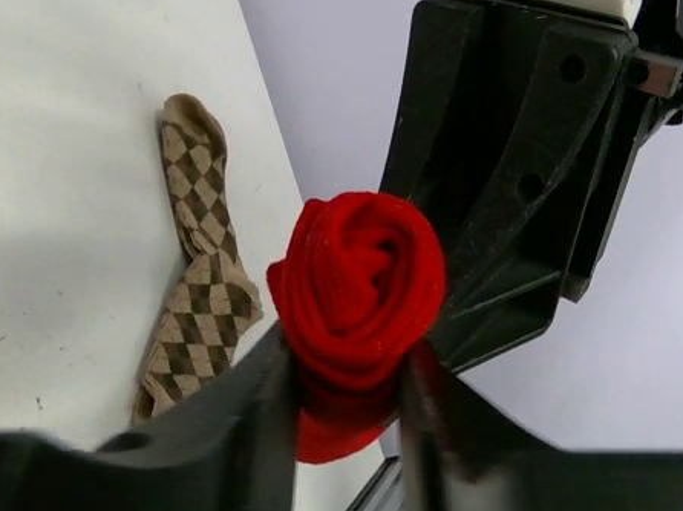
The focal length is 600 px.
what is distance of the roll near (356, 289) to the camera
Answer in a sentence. The camera is 11.5 centimetres from the roll near (356, 289).
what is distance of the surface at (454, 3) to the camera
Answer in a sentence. The camera is 17.0 centimetres from the surface at (454, 3).
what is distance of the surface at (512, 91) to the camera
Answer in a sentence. The camera is 16.8 centimetres from the surface at (512, 91).
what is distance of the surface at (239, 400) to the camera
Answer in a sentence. The camera is 9.2 centimetres from the surface at (239, 400).
